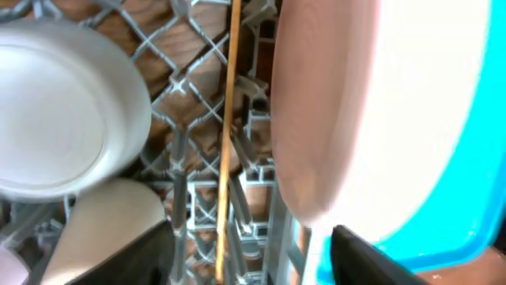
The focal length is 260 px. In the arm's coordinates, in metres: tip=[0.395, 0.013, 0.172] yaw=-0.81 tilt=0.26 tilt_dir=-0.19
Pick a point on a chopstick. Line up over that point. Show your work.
Chopstick: pixel (227, 135)
Spot straight below the gripper: (216, 127)
Error right in the image ≈ 0.009 m
Error up in the image ≈ -0.005 m
Image right, in the arm's axes = (cos(yaw), sin(yaw)) = (cos(-0.81), sin(-0.81)) = (0.689, -0.724)
Image up, in the arm's axes = (-sin(yaw), cos(yaw)) = (0.724, 0.689)
Move = error right * image right + error up * image up = 0.009 * (0.689, -0.724) + (-0.005) * (0.724, 0.689) = (0.003, -0.010) m
Goal = tip + move = (0.395, 0.013) + (0.003, -0.010) = (0.398, 0.003) m
Length of the move = sqrt(0.003^2 + (-0.010)^2) = 0.010 m
Lined up already (within 0.02 m)? 0.010 < 0.02, so yes
